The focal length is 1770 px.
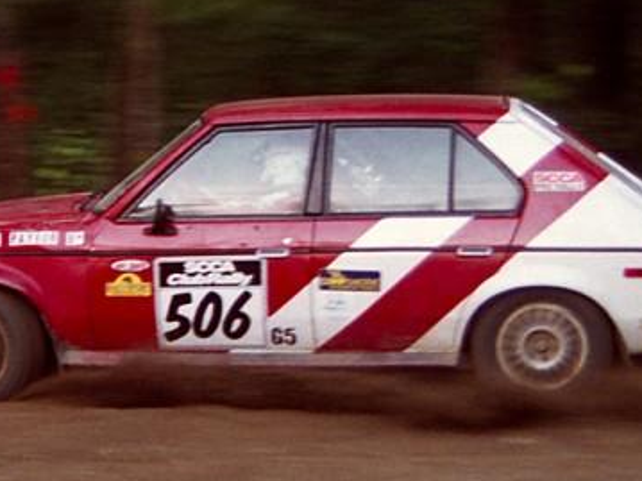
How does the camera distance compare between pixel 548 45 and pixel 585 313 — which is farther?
pixel 548 45

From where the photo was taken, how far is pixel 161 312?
8934 mm

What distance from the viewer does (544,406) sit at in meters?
8.62

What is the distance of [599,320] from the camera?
8.79 metres

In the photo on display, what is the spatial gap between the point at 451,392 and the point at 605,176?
1334 millimetres

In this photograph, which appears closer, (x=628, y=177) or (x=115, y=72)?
(x=628, y=177)

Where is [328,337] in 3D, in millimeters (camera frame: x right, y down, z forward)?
(36, 485, 8873)

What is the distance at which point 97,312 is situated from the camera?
8.97m

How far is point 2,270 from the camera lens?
29.7 ft

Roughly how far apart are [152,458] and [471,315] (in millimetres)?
1881

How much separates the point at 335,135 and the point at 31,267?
1697mm

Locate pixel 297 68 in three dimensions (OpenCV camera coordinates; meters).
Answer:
(-0.22, -1.59, 16.41)

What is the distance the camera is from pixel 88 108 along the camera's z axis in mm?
17328

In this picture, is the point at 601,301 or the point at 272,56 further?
the point at 272,56

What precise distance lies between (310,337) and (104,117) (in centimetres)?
834

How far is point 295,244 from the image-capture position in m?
8.84

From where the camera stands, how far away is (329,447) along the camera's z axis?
8134 mm

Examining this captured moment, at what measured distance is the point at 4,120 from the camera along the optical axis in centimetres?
1469

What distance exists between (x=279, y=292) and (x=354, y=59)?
26.4 feet

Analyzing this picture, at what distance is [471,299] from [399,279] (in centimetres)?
37

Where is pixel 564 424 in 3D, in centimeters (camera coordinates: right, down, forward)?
(117, 89, 855)
